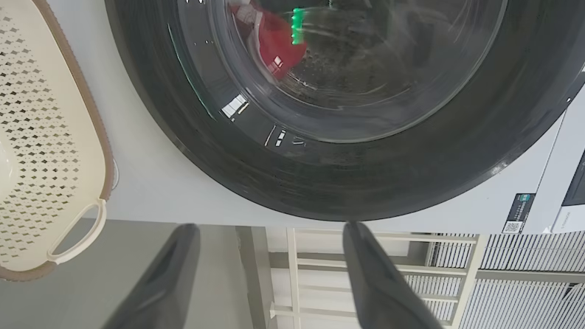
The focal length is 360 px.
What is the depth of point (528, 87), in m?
0.331
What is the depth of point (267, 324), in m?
1.769
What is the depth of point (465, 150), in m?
0.382
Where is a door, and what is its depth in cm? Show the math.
Location: (153, 65)
Edges: (127, 68), (580, 68)
Apparent size = 580 - 127 = 453 px
Physical size ≈ 43.6 cm
Distance from the camera = focal length × physical size / apparent size = 360 × 43.6 / 453 = 34.6 cm
